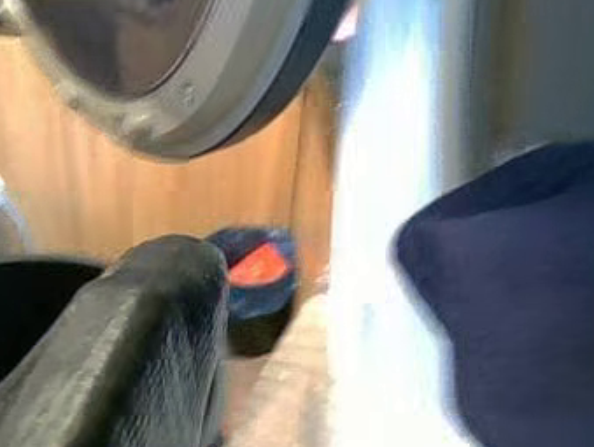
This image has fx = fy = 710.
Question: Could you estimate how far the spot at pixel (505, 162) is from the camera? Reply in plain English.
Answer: The depth is 21 centimetres.

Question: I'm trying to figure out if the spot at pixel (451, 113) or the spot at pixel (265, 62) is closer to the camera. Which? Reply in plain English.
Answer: The closer one is the spot at pixel (451, 113).

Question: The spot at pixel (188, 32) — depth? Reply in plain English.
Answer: The camera is 32 centimetres from the spot at pixel (188, 32).

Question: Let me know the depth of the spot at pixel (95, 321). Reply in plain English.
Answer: Somewhere near 7 centimetres.

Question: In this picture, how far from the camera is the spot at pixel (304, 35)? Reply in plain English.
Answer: 28 centimetres or so.

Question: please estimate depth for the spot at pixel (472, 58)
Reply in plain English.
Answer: The depth is 21 centimetres.

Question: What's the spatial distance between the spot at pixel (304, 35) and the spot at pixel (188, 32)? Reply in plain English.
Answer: The distance is about 6 centimetres.

